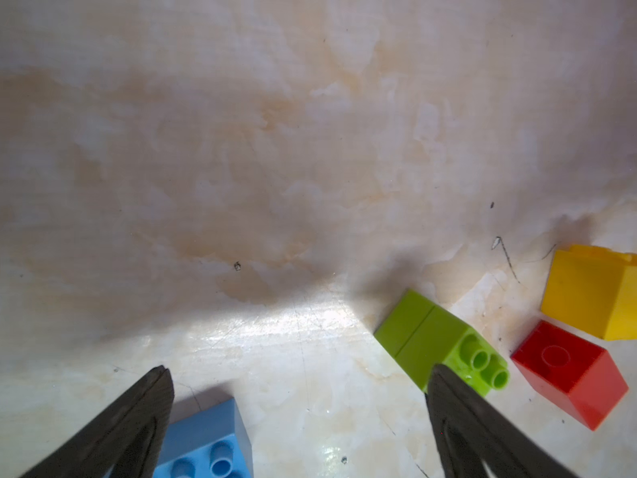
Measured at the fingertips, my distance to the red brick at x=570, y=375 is 16.3 cm.
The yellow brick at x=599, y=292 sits 17.3 cm from the gripper's fingertips.
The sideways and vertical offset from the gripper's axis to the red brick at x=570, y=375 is 15.2 cm right and 4.6 cm down.
